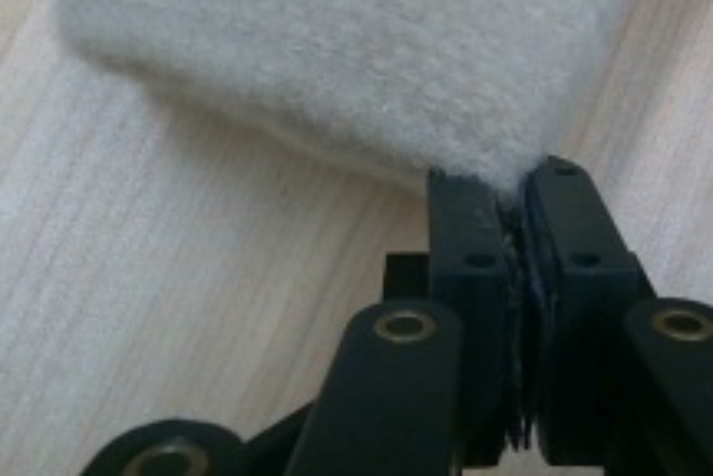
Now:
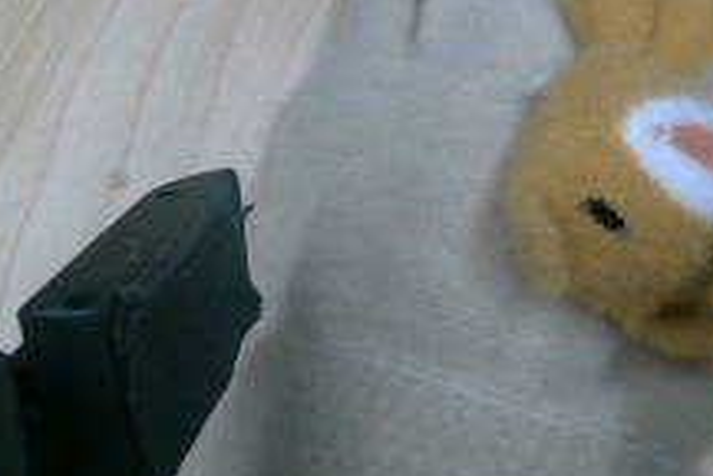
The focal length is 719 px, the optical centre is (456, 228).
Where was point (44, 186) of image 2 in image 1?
out of view
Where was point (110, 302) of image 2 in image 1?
on the gripper
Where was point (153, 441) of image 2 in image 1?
on the gripper
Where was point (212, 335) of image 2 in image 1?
on the gripper
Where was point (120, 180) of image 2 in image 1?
out of view
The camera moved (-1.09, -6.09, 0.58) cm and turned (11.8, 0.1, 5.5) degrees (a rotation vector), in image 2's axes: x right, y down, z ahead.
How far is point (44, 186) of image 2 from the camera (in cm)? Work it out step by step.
Match in image 1: out of view, so can't triangulate
Depth ≈ 14.9 cm
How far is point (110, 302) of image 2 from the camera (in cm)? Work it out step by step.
Match in image 1: it moves with the camera, so can't triangulate
Depth ≈ 6.8 cm
